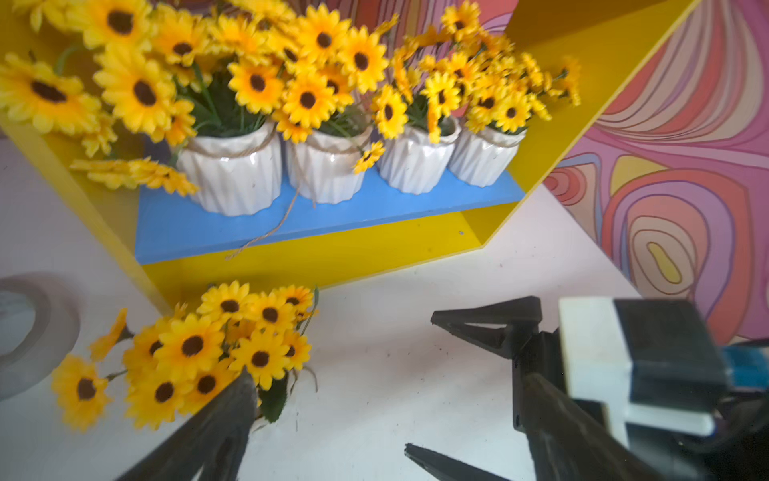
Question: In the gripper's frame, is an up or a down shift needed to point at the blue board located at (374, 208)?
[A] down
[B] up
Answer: A

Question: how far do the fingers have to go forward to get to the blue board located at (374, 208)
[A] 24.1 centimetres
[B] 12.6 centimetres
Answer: A

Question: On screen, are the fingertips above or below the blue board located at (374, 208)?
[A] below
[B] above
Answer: A

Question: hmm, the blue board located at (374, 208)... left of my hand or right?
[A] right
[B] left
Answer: B

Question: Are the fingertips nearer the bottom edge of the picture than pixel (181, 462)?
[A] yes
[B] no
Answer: B

